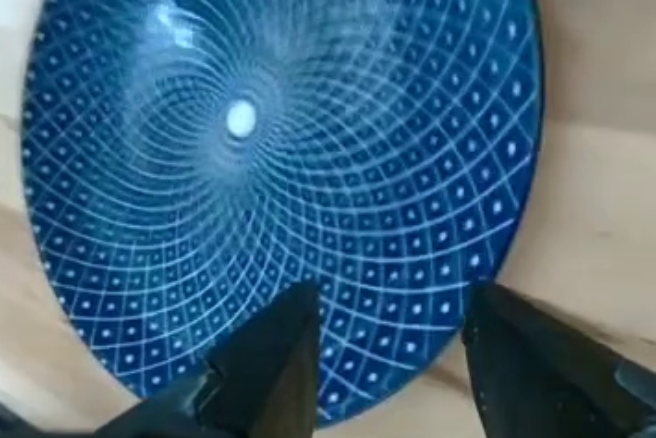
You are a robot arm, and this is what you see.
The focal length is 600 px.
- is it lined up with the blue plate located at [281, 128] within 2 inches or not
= yes
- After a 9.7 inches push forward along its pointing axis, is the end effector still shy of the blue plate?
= no
